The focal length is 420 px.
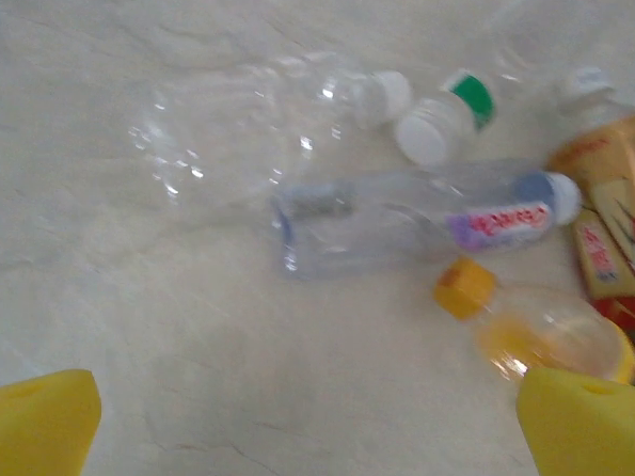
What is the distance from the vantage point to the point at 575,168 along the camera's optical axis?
26.1 cm

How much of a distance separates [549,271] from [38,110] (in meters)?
0.332

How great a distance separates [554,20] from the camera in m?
0.262

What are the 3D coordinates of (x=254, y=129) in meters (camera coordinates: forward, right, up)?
(0.260, -0.039, 0.068)

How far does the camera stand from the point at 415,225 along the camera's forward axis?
0.212m

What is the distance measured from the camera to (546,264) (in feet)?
0.924

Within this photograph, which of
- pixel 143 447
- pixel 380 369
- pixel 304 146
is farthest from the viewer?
pixel 304 146

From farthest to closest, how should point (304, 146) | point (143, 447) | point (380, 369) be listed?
point (304, 146), point (380, 369), point (143, 447)

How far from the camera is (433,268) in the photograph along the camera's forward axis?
0.864 feet

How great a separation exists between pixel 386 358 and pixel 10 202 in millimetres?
225

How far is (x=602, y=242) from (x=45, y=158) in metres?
0.327

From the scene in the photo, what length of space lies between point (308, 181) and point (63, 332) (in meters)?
0.158

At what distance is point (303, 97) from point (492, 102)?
0.116 meters

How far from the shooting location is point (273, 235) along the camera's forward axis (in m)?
0.247

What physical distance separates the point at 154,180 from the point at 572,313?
0.775 feet

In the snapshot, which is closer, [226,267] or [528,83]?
[226,267]

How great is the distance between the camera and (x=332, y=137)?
0.888 ft

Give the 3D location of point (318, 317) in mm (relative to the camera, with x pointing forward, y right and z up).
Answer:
(240, 1, -45)

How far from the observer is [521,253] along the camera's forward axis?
0.280 metres

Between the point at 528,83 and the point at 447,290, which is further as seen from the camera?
the point at 528,83

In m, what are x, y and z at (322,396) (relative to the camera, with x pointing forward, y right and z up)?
(0.230, 0.003, -0.087)

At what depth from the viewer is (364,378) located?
23.7cm

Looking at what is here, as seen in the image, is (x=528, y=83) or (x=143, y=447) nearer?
(x=143, y=447)
